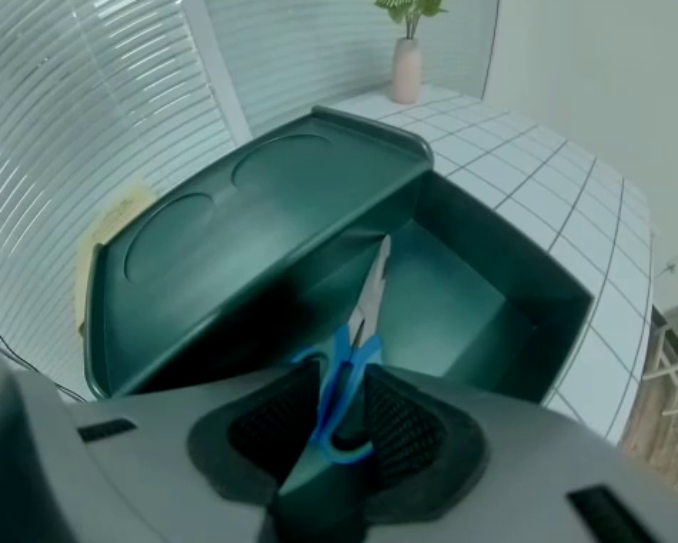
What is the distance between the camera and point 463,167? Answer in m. 0.226
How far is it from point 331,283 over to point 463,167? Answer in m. 0.220
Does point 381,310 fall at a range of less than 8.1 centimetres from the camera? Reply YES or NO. NO
